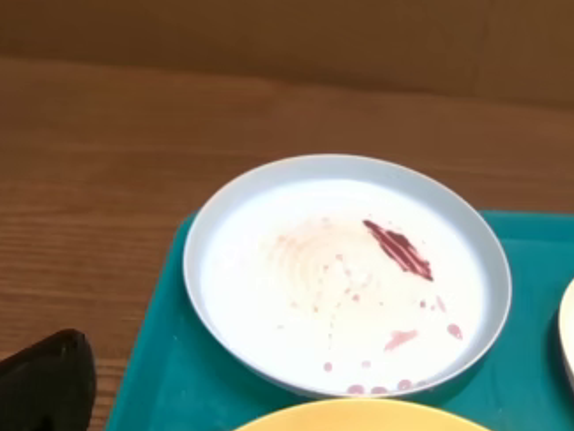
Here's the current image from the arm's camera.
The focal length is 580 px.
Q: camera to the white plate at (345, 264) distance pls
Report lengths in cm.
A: ~34.1 centimeters.
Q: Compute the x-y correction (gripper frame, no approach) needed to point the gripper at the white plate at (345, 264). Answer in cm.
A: Left by 1.7 centimeters, down by 13.4 centimeters.
